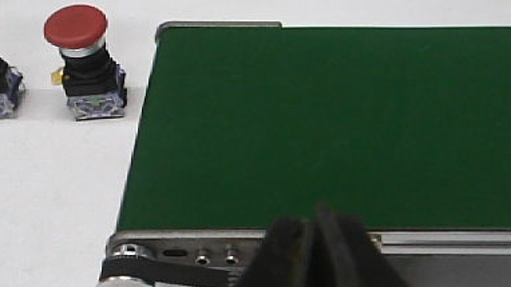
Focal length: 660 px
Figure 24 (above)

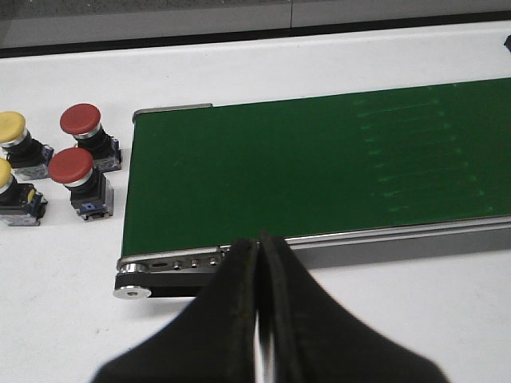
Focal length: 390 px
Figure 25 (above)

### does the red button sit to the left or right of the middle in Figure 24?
left

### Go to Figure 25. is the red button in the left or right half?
left

